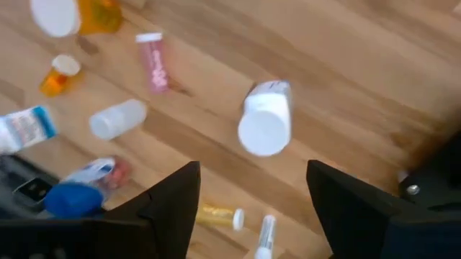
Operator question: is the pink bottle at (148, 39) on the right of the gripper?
nope

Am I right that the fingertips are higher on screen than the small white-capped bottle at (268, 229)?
yep

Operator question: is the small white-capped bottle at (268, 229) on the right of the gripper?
yep

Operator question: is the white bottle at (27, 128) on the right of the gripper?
nope

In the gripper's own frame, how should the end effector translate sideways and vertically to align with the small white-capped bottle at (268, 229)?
right by 0.031 m, down by 0.172 m

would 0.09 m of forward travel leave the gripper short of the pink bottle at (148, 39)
yep

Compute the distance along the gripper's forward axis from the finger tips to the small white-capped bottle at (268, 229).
0.142 m

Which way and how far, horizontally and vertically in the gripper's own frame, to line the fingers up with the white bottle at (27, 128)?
left by 0.292 m, down by 0.051 m

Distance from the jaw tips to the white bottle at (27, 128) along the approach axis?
0.195 m

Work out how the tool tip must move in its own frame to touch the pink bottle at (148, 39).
left by 0.103 m, up by 0.059 m, forward by 0.165 m

